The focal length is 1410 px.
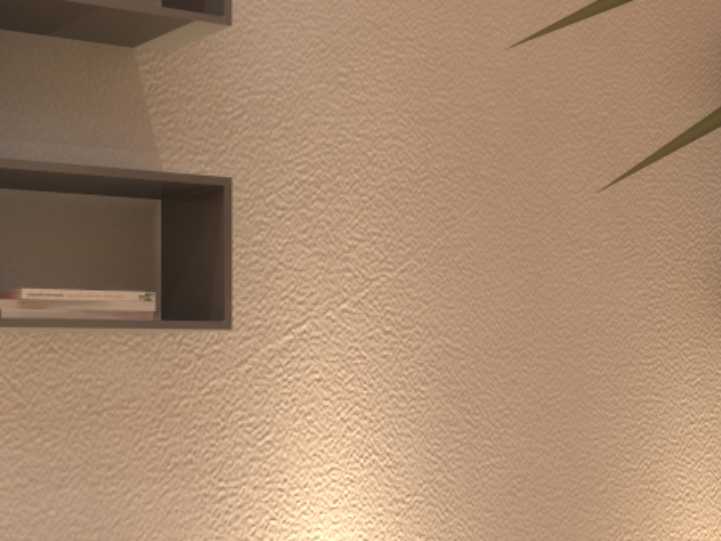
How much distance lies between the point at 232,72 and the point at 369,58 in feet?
1.07

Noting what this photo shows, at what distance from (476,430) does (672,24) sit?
1.16 meters

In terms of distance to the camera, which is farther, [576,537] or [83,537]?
[576,537]

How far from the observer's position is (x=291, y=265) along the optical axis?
2821 mm

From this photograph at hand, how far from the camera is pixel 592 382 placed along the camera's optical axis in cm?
324

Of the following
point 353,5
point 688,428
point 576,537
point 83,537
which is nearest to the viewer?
point 83,537

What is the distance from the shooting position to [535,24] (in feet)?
10.5

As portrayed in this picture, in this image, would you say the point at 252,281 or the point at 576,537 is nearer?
the point at 252,281

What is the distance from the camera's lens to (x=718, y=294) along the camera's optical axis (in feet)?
11.5

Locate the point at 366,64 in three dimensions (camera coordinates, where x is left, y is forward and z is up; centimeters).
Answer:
(-1, 295, 43)

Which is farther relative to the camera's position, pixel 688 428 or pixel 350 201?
pixel 688 428

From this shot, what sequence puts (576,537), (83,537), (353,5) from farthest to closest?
(576,537), (353,5), (83,537)

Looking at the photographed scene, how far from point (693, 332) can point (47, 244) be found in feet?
5.40

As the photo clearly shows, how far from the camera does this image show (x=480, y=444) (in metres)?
3.06

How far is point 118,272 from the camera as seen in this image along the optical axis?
2619mm

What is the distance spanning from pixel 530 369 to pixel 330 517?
1.98 ft

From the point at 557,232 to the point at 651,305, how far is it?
13.4 inches

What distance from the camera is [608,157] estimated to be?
3313 millimetres

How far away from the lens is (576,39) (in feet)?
10.8

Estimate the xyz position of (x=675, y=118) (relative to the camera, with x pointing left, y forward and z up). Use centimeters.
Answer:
(-77, 345, 37)

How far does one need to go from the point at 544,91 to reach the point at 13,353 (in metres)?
1.36

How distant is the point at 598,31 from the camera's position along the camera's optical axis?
3320mm

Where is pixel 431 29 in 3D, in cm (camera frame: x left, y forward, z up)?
(-15, 305, 52)
